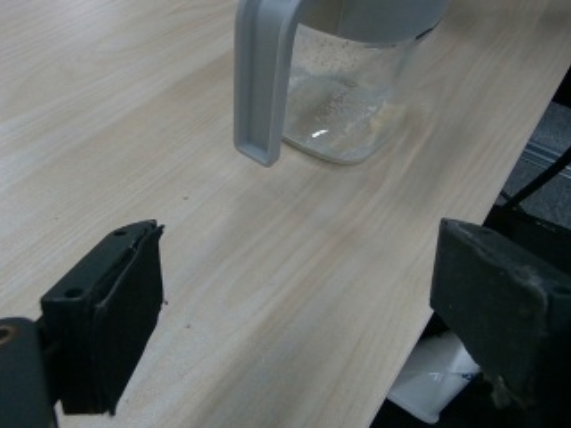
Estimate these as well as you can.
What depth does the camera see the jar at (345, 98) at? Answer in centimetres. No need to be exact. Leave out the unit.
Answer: 19
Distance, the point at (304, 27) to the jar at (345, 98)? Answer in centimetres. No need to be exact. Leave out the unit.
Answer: 5
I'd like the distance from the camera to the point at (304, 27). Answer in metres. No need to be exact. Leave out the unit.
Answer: 0.15
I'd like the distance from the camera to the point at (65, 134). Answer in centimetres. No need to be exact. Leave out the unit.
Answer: 21
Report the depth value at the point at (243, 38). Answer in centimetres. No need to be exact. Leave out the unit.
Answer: 14
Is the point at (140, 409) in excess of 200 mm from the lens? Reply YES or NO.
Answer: NO
